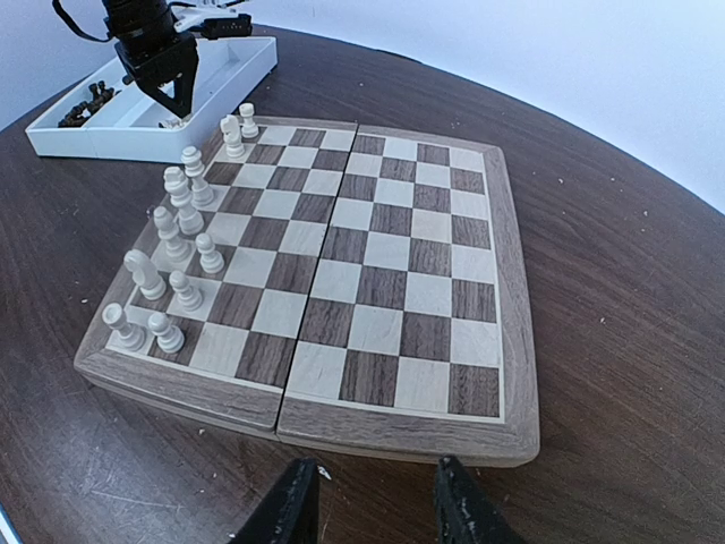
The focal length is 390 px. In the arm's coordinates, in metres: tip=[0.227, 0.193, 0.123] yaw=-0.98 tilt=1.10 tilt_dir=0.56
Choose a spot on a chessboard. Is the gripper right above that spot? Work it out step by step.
Chessboard: pixel (360, 325)
Spot straight below the gripper: (362, 506)
Error right in the image ~ -0.002 m
Error up in the image ~ 0.101 m
Image right, in the arm's axes = (cos(yaw), sin(yaw)) = (cos(-0.98), sin(-0.98)) = (0.557, -0.830)
Image up, in the arm's axes = (-sin(yaw), cos(yaw)) = (0.830, 0.557)
Move = error right * image right + error up * image up = -0.002 * (0.557, -0.830) + 0.101 * (0.830, 0.557) = (0.083, 0.058) m
Goal = tip + move = (0.227, 0.193) + (0.083, 0.058) = (0.310, 0.251) m
Distance to move = sqrt(0.083**2 + 0.058**2) = 0.101 m
Lined up (within 0.02 m)? 0.101 >= 0.02, so no
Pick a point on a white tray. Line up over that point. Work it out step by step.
White tray: pixel (125, 130)
Spot straight below the gripper: (362, 506)
Error right in the image ~ -0.245 m
Error up in the image ~ 0.298 m
Image right, in the arm's axes = (cos(yaw), sin(yaw)) = (cos(-0.98), sin(-0.98)) = (0.557, -0.830)
Image up, in the arm's axes = (-sin(yaw), cos(yaw)) = (0.830, 0.557)
Move = error right * image right + error up * image up = -0.245 * (0.557, -0.830) + 0.298 * (0.830, 0.557) = (0.111, 0.369) m
Goal = tip + move = (0.227, 0.193) + (0.111, 0.369) = (0.338, 0.562) m
Distance to move = sqrt(0.111**2 + 0.369**2) = 0.385 m
Lined up to begin with (within 0.02 m)? 0.385 >= 0.02, so no
